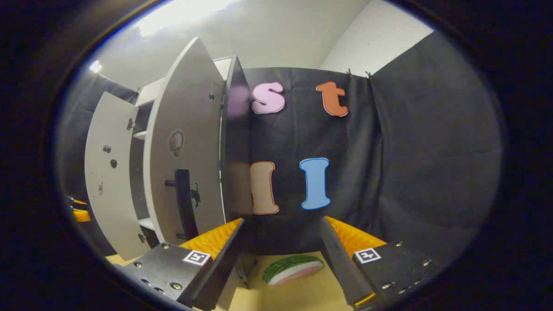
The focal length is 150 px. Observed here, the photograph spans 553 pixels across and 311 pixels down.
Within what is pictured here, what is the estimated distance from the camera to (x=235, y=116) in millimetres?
499

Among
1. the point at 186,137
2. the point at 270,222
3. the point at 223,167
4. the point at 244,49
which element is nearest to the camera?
the point at 186,137

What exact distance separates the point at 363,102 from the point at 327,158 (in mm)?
537

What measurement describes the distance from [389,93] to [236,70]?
911mm

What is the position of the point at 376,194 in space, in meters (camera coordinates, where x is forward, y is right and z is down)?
(0.750, 0.631, 0.280)

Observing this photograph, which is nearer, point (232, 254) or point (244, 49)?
point (232, 254)

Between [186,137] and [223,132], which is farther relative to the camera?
[223,132]

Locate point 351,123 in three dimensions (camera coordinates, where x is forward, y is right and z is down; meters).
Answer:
(0.808, 0.463, -0.229)

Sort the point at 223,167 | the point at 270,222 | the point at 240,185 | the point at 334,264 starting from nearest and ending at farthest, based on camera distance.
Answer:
the point at 334,264 < the point at 223,167 < the point at 240,185 < the point at 270,222

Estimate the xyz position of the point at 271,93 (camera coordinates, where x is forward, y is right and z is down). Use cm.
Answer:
(80.6, -3.1, -41.6)

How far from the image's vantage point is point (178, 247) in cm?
6.4

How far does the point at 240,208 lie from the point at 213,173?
223 millimetres

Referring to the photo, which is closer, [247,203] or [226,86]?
[226,86]

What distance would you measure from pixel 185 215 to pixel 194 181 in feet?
0.352

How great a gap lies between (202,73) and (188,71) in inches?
2.68

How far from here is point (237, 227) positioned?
125mm

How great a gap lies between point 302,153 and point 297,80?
538mm

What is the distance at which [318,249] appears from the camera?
0.713 m

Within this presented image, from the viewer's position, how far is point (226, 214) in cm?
36.1

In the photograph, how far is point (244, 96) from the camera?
2.109 ft

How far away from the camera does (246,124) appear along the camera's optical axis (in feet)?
2.309

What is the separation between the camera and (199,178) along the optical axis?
0.892ft

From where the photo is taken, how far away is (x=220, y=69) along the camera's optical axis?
44.8cm
